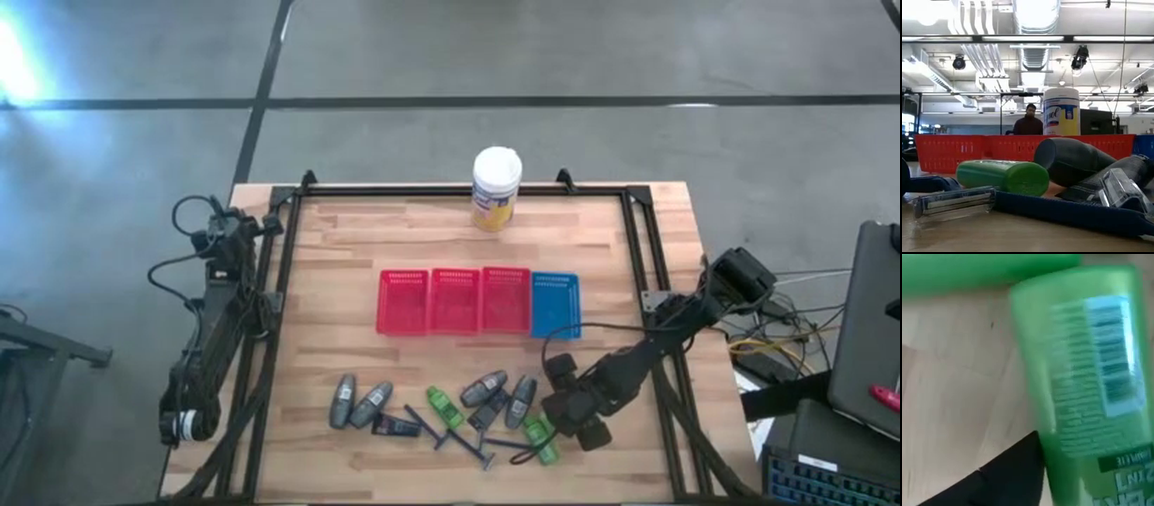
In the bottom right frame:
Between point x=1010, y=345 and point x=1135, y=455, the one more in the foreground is point x=1135, y=455.
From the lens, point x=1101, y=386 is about 73 millimeters away.
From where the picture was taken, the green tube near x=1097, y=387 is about 73 millimeters away.
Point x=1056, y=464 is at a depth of 80 millimeters.
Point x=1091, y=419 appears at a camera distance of 74 millimeters.
